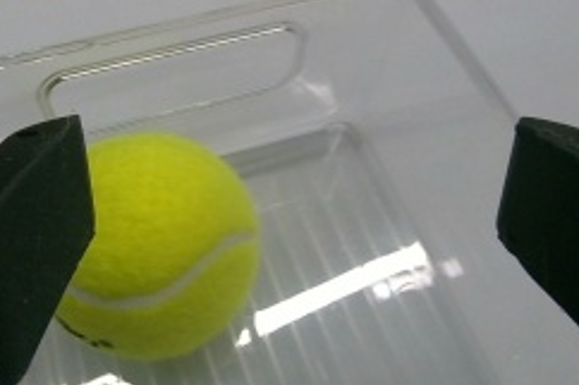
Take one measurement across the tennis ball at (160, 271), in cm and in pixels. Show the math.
Real span ≈ 6.0 cm
Opposite edges: (144, 360), (185, 139)
Span in the image = sqrt((185 - 144)^2 + (360 - 139)^2) = 225 px
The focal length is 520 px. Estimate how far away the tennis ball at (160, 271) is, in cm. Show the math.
Distance = focal length * real span / span in the image = 520 * 6.0 / 225 = 13.9 cm
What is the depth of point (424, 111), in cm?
23.4
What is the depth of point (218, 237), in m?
0.133
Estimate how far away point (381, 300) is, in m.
0.189
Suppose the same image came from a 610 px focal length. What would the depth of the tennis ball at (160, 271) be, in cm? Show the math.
Distance = focal length * real span / span in the image = 610 * 6.0 / 225 = 16.3 cm
